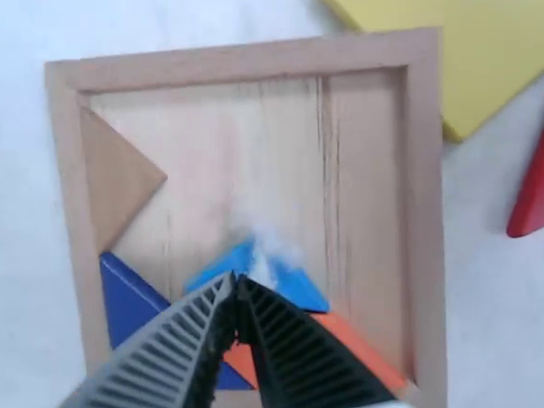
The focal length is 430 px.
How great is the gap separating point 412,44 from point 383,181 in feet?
0.144

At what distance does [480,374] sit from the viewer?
151 millimetres

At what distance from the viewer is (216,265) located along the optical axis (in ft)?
0.499

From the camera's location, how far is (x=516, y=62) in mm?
137

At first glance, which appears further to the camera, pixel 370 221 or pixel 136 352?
pixel 370 221

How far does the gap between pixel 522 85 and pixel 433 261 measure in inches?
2.45

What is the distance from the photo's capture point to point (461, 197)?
14.7cm

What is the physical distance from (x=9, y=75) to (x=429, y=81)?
0.476 ft

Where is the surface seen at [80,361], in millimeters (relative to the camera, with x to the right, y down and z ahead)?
(-73, 60, 161)

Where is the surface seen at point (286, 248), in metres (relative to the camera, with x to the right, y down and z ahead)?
(0.005, 0.016, 0.150)

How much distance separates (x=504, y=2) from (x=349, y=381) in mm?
122

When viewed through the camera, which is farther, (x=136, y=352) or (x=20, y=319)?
(x=20, y=319)

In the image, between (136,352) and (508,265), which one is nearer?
(136,352)

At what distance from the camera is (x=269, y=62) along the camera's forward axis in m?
0.142

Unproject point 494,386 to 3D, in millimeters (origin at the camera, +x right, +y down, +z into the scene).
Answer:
(78, 64, 151)

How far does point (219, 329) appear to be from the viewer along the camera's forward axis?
10.8 centimetres

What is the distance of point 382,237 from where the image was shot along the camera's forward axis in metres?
0.147

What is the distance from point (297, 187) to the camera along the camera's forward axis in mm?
147

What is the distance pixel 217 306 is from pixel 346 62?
0.087 metres

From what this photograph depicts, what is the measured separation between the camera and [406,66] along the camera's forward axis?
5.50 inches

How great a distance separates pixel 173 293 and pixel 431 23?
0.126m
